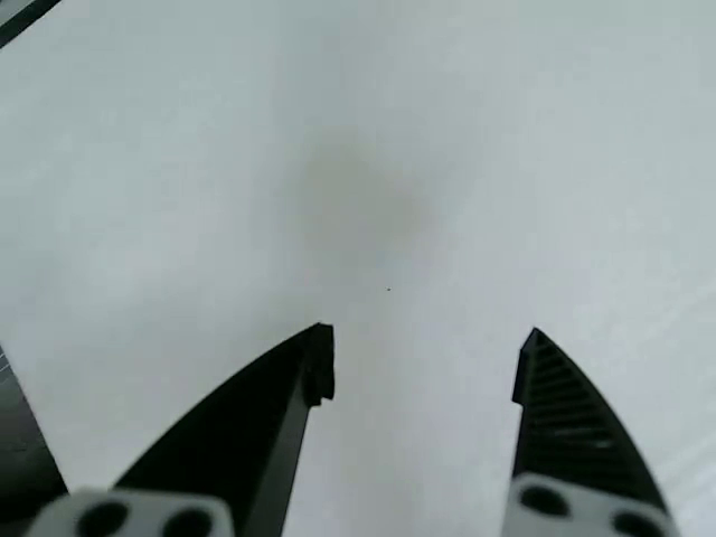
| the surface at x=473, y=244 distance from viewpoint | 0.22 metres |
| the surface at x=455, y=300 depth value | 0.22 metres |
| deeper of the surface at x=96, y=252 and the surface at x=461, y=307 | The surface at x=96, y=252 |
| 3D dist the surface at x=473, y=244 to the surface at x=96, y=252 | 0.18 metres |
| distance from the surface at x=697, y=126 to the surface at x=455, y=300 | 0.13 metres |
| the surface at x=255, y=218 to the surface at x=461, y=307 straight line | 0.10 metres |
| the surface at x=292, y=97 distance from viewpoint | 0.26 metres |
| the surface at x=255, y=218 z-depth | 0.24 metres |
